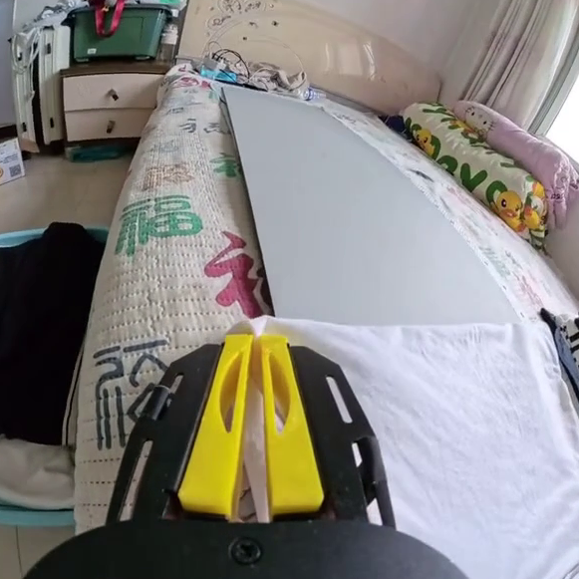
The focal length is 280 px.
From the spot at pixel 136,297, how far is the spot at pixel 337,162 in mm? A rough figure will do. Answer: 724 mm
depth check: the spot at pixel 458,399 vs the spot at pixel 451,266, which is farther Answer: The spot at pixel 451,266
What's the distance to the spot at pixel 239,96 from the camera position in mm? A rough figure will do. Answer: 1284 mm
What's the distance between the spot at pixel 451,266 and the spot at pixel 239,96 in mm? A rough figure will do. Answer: 1328 mm
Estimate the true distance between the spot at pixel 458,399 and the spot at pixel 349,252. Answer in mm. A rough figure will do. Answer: 274 mm
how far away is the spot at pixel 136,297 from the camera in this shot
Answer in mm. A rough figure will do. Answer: 295 mm
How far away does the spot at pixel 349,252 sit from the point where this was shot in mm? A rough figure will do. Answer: 457 mm
